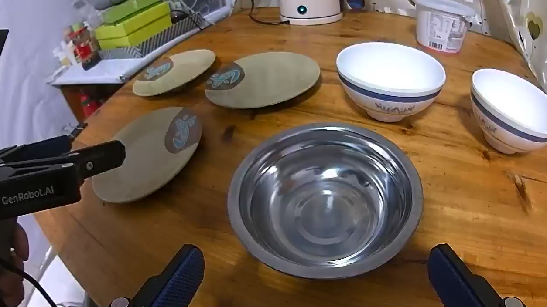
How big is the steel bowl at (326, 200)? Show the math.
Actual span ≈ 12.8 cm
Edges: (227, 201), (422, 201)
Apparent span = 422 − 227 = 195 px
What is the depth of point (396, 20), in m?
0.54
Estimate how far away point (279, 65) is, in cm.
35.7
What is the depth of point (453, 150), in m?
0.24
